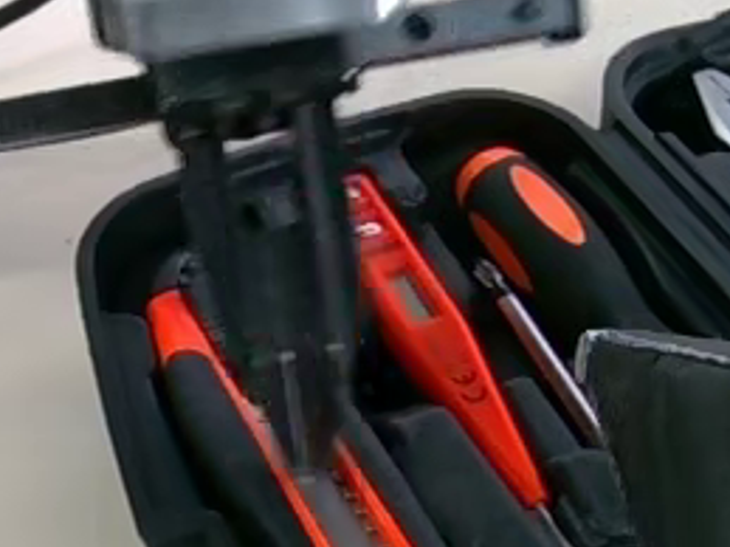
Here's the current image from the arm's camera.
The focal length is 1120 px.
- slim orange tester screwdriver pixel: <418, 365>
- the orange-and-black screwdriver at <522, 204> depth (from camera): 28.9cm
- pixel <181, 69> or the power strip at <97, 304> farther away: not in view
